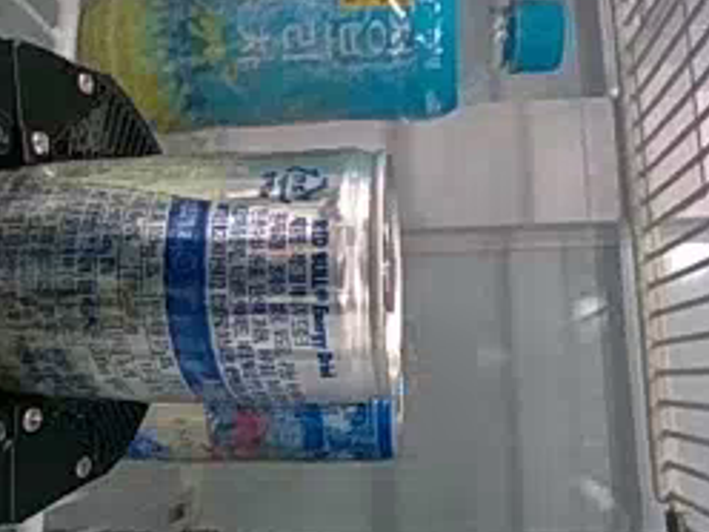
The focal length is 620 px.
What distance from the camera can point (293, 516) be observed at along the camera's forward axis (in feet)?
1.253

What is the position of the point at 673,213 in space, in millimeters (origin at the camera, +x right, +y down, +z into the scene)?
(170, -28, 329)

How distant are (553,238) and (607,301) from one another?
2.04 inches

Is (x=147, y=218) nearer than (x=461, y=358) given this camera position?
Yes

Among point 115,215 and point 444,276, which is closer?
point 115,215

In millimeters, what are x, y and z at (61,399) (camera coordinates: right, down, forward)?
(-63, 29, 134)

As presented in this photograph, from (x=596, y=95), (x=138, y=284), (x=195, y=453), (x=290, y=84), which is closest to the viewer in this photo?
(x=138, y=284)

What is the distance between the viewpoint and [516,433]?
0.381m

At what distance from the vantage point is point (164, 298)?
112mm

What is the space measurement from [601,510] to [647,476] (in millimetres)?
34

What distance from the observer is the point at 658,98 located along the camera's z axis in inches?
13.51

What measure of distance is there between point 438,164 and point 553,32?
0.155m

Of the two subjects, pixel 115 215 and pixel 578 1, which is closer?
pixel 115 215

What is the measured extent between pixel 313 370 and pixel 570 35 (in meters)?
0.388

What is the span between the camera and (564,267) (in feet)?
1.296

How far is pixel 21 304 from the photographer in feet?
0.388

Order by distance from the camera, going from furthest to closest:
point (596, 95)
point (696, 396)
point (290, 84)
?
point (596, 95) > point (696, 396) > point (290, 84)

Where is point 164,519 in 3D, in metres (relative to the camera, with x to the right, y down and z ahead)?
(-0.111, 0.147, 0.358)

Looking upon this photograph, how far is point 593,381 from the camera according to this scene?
0.381 meters

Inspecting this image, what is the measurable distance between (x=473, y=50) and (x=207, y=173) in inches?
6.85

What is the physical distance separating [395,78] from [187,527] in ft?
0.929

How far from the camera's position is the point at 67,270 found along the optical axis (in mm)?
116

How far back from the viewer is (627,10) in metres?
0.395
